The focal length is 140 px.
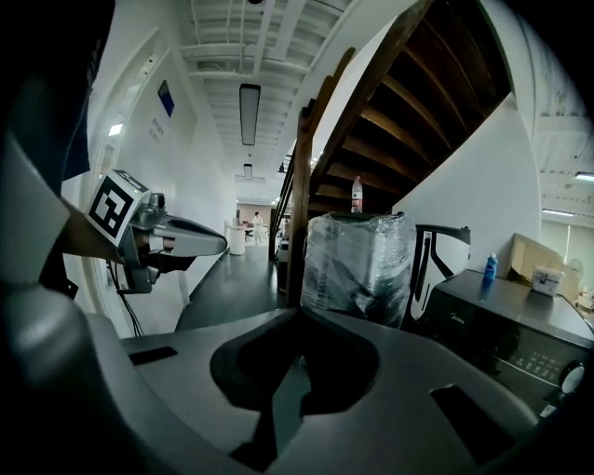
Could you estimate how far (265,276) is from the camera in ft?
7.757

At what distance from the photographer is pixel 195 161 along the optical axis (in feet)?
4.466

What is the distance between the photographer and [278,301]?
1645 mm

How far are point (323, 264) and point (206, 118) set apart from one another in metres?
2.338

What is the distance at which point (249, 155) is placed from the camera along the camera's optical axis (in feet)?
9.679

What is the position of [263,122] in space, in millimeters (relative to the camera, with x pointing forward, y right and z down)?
(1838, -536, -1855)

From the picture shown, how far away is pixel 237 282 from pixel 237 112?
2.610m

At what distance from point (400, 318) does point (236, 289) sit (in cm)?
190.1

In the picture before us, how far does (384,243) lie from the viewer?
61.5 centimetres

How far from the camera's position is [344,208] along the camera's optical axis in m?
1.686

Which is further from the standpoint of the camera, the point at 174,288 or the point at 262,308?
the point at 262,308

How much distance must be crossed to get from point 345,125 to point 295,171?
0.691m

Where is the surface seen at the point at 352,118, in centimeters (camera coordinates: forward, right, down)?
(75.8, 38.6, -83.0)

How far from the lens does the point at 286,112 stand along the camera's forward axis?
5.266 feet

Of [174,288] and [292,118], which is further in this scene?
[292,118]

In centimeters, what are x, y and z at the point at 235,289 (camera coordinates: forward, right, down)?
(179.7, -86.7, 72.5)

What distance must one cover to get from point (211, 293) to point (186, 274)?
0.422 meters

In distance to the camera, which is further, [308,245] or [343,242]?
[308,245]

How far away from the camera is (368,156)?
3.465ft

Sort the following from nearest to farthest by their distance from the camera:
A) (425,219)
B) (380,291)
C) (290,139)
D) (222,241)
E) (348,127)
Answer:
(222,241)
(380,291)
(348,127)
(425,219)
(290,139)

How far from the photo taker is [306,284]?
1040mm

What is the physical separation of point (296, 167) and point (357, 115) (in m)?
0.790

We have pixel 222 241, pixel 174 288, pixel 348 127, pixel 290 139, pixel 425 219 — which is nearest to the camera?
pixel 222 241
